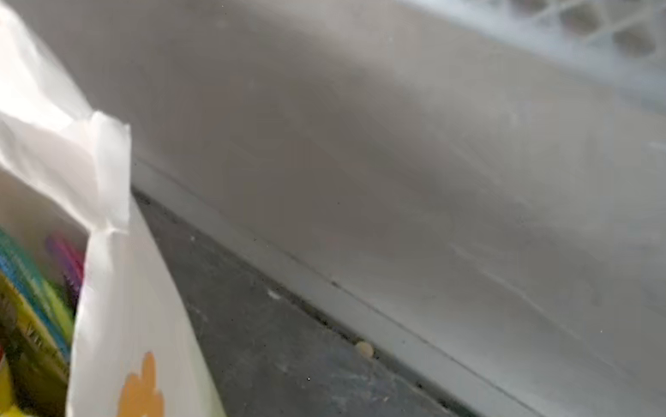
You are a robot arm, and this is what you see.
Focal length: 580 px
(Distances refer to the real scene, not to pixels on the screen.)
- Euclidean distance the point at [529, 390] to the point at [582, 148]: 0.162 m
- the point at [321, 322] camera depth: 0.383 m
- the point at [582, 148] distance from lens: 0.250 m
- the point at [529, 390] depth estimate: 0.367 m
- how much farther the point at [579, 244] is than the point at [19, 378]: 0.101 m
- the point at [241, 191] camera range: 0.367 m
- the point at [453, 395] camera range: 0.384 m
